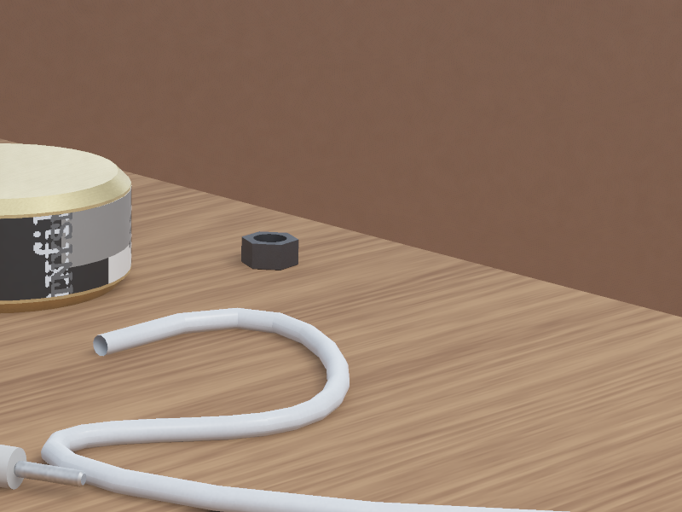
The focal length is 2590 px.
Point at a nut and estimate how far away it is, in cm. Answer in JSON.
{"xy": [269, 251], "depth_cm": 82.3}
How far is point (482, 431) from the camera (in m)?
0.674
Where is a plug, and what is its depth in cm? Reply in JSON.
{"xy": [26, 469], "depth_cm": 62.0}
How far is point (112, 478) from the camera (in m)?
0.619
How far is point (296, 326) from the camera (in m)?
0.745
